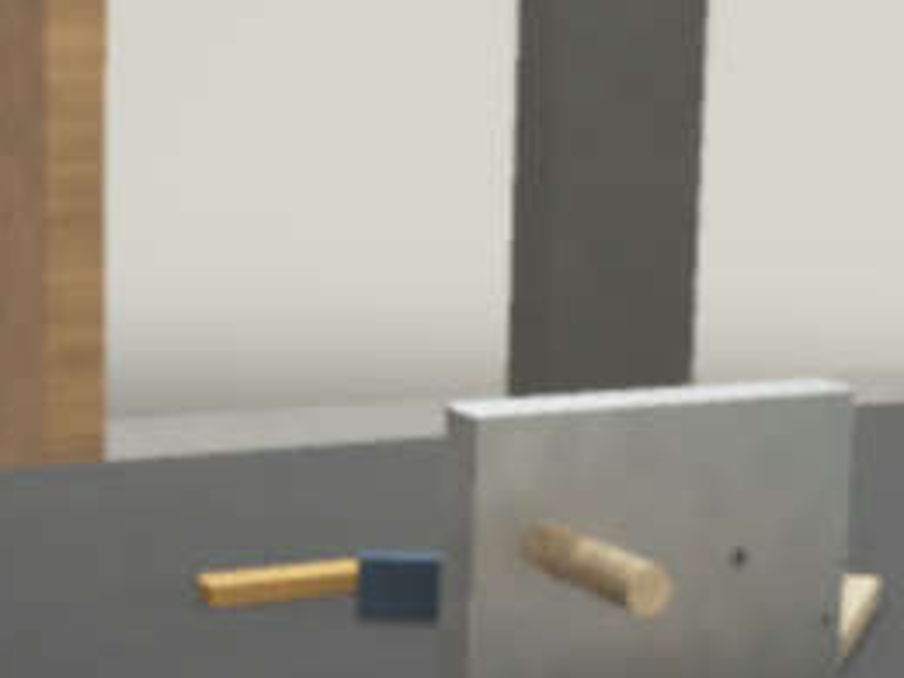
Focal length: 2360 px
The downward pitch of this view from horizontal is 8 degrees.
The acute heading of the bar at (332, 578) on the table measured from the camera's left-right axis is 27 degrees.
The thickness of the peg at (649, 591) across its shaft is 1.5 cm.
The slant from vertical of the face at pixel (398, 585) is 0 degrees.
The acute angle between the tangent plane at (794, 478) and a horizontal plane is 90 degrees.
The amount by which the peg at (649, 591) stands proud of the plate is 6.3 cm.
